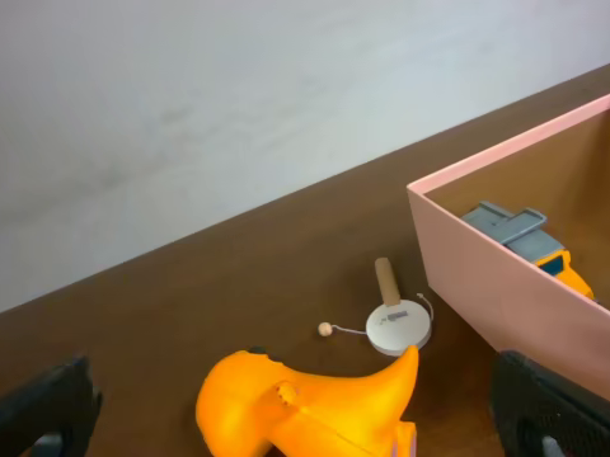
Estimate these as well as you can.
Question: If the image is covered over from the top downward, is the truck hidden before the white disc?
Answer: Yes.

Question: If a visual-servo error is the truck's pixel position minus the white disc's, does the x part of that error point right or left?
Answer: Right.

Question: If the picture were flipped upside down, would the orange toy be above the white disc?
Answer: Yes.

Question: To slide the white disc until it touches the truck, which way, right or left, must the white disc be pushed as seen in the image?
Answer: Right.

